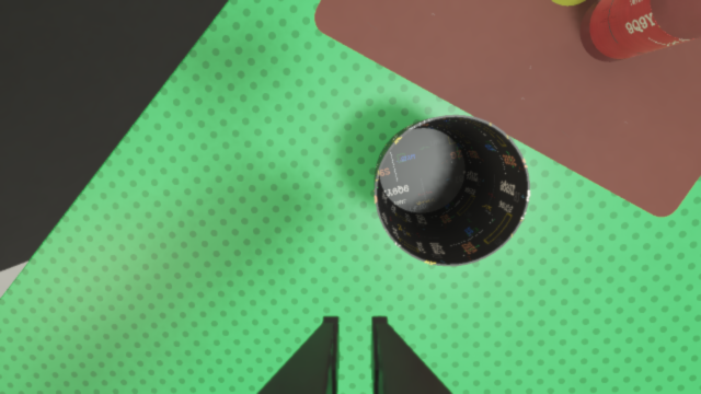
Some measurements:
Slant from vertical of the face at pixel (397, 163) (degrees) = 90
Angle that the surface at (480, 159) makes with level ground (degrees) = 87
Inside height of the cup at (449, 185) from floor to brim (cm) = 12.4
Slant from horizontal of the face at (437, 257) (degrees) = 90
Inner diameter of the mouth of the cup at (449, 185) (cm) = 8.6
